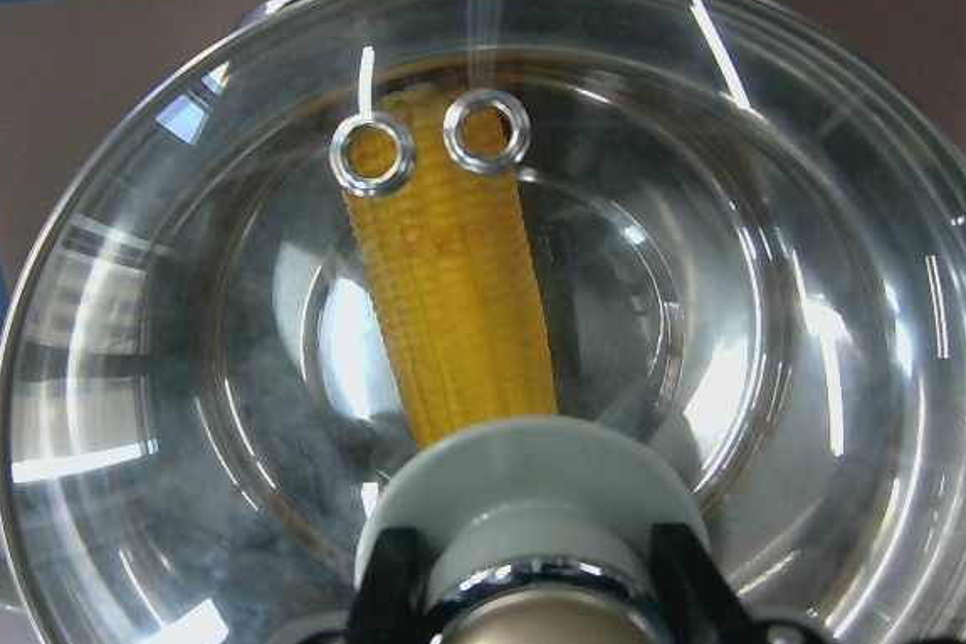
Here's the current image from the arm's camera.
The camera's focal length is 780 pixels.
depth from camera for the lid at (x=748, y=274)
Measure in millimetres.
It's roughly 252 mm from the lens.

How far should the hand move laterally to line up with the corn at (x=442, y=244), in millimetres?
Looks like 21 mm left.

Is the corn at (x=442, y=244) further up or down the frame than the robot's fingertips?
The corn at (x=442, y=244) is further up in the frame.

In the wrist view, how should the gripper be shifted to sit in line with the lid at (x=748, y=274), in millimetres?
Correction is 76 mm right and 51 mm up.

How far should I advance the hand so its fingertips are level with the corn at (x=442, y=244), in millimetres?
57 mm or so.

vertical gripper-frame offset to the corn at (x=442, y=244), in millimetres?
Shift 63 mm up to line up.

